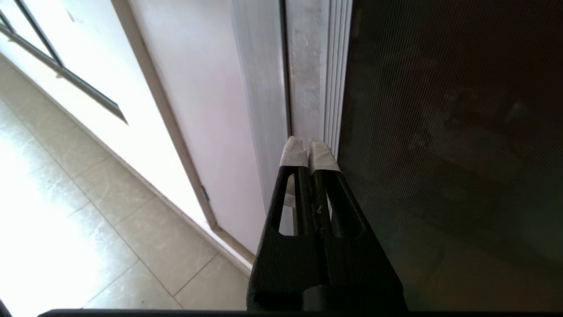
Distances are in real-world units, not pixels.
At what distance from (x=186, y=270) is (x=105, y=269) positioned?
42.4 cm

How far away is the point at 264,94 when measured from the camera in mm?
505

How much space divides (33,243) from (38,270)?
187 mm

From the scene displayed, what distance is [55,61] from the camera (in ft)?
5.558

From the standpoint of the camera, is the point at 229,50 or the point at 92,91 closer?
the point at 229,50

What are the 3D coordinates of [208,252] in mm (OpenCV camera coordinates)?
(-380, 474, 1448)

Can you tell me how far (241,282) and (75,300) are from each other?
78.1 cm

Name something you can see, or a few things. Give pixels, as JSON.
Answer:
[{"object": "glass", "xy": [439, 131]}]

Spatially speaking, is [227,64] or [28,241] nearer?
[227,64]

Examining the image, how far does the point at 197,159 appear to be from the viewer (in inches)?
38.20

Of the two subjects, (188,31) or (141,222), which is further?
(141,222)

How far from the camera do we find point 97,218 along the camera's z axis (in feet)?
5.303

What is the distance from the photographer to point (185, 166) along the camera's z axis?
1041 mm

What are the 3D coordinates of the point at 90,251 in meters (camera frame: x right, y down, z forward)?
(-1.024, 0.489, 1.497)

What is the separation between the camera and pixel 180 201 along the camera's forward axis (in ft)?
4.539

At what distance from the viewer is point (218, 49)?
1.711ft

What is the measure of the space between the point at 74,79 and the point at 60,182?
0.664m

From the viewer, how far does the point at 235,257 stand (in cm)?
130.1
